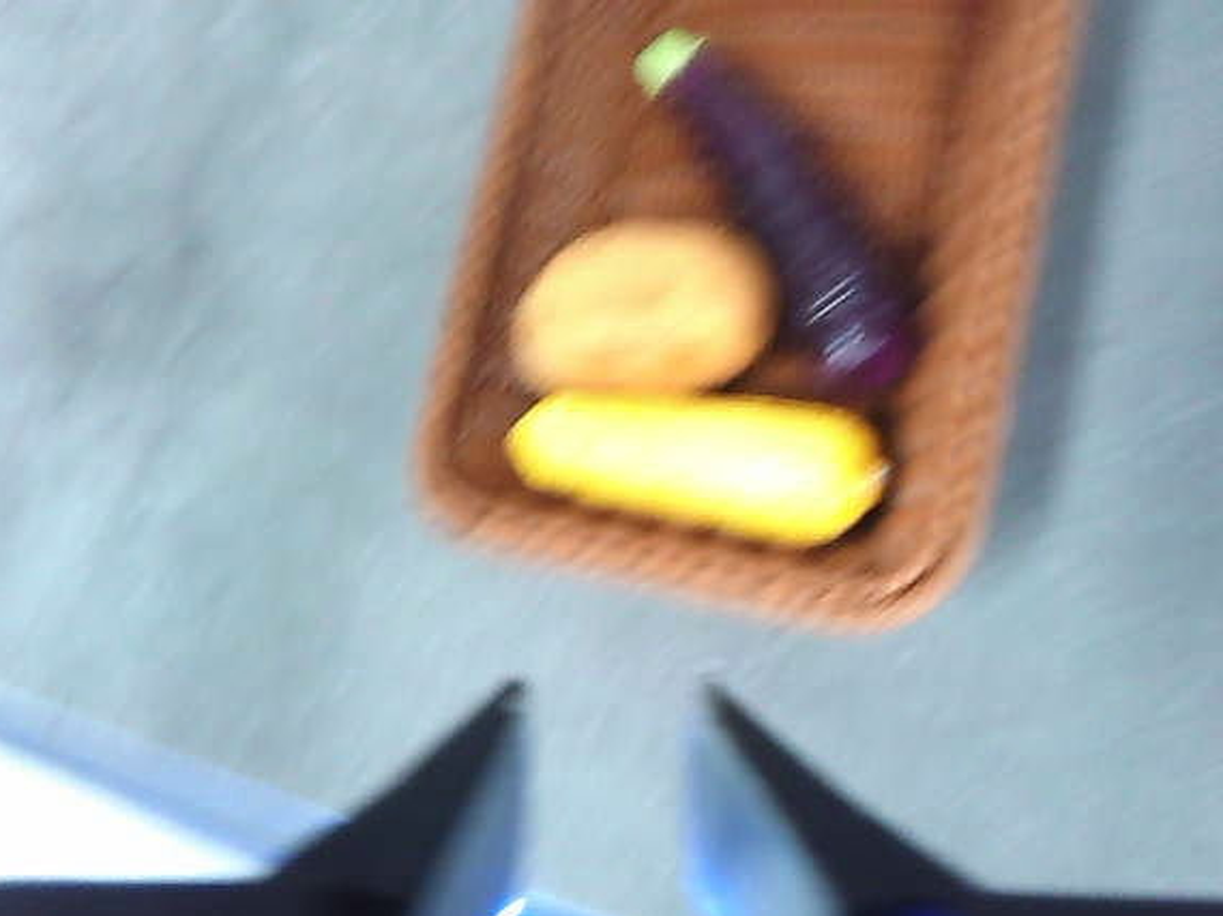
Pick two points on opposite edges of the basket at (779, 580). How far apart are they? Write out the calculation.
Actual size ≈ 19.5 cm
Opposite edges: (470, 219), (1021, 329)
Apparent size = √((1021 - 470)² + (329 - 219)²) = 562 px
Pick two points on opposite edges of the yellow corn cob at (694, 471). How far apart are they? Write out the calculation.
Actual size ≈ 4.6 cm
Opposite edges: (687, 526), (704, 396)
Apparent size = √((704 - 687)² + (526 - 396)²) = 131 px
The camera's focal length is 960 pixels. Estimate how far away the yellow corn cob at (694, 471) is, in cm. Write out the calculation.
Distance = focal length × actual size / apparent size = 960 × 4.6 / 131 = 33.7 cm
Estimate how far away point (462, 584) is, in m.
0.40
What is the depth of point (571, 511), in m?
0.35
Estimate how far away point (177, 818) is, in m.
0.43
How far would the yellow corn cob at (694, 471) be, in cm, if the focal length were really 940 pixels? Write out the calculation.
Distance = focal length × actual size / apparent size = 940 × 4.6 / 131 = 33.0 cm
